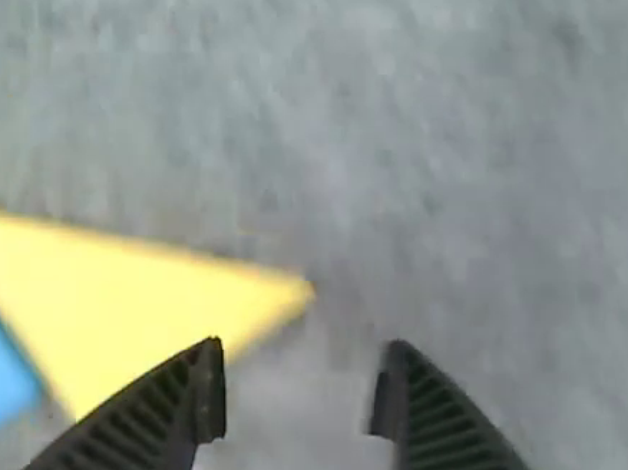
**Question:** Do you think point 327,291 or point 111,440 is closer to the camera?
**Answer:** point 111,440

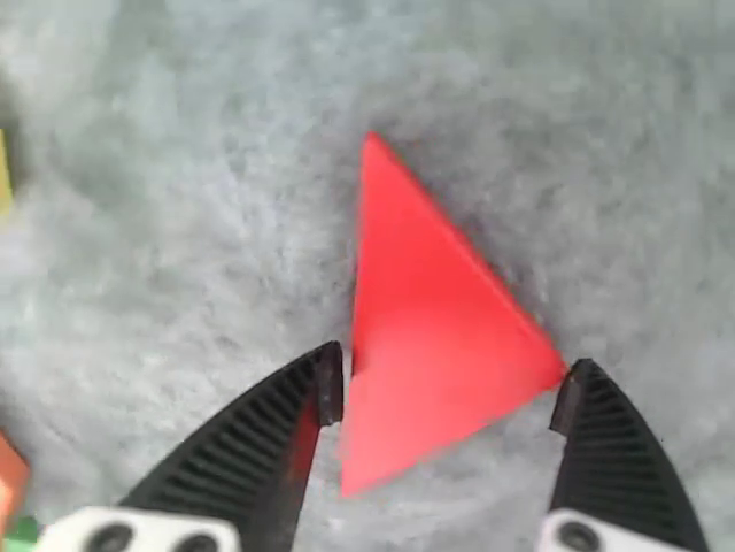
**Question:** Do you think point 527,179 or point 310,529 is closer to the camera?
**Answer:** point 527,179

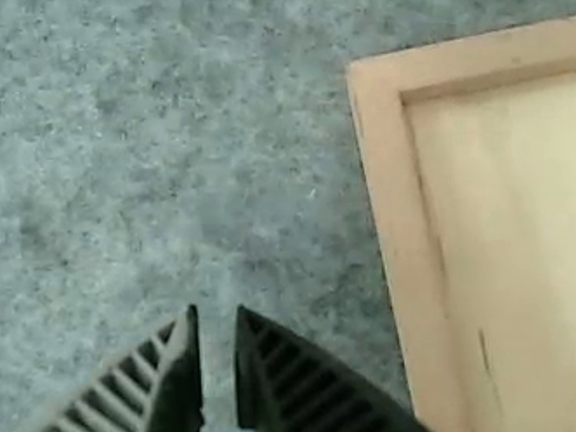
**Question:** Do you think point 330,328 or point 184,6 is closer to the camera?
**Answer:** point 330,328

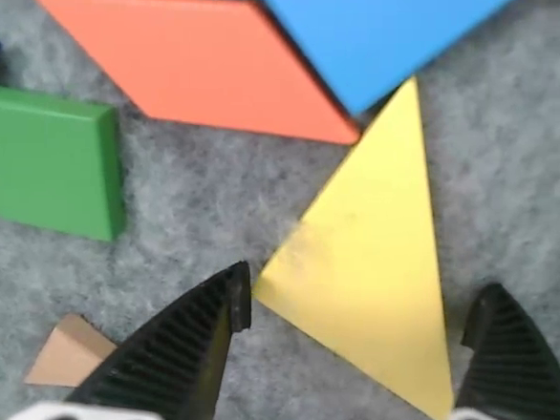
**Question:** Do you think point 293,57 or point 234,212 is closer to the camera?
**Answer:** point 293,57

